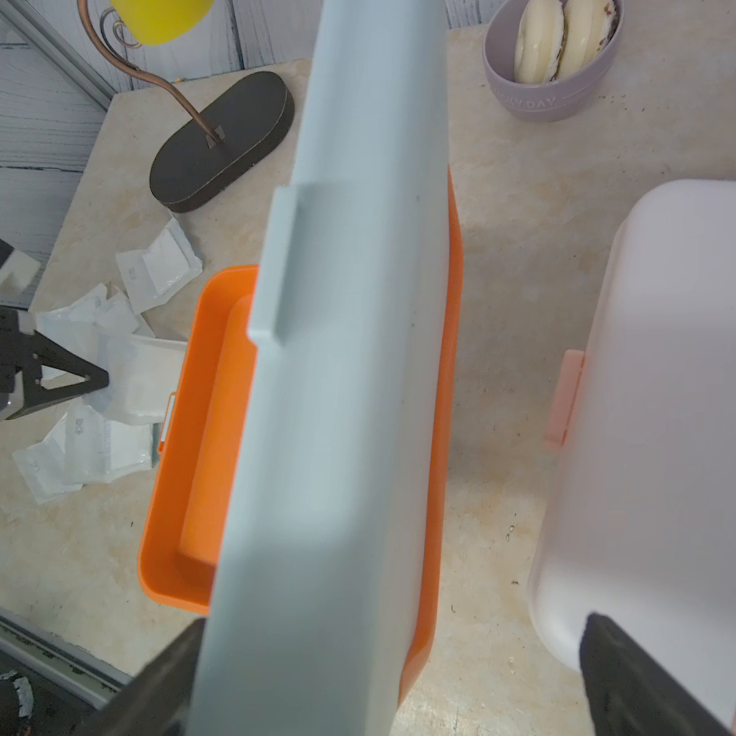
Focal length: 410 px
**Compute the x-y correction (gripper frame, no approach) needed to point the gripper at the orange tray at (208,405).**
Left: 14.5 cm; down: 5.8 cm.

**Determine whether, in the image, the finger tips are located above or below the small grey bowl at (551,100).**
Below.

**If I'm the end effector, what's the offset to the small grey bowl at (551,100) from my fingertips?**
Right: 12.4 cm; up: 13.5 cm; forward: 35.7 cm.

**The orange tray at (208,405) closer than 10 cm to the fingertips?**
No.

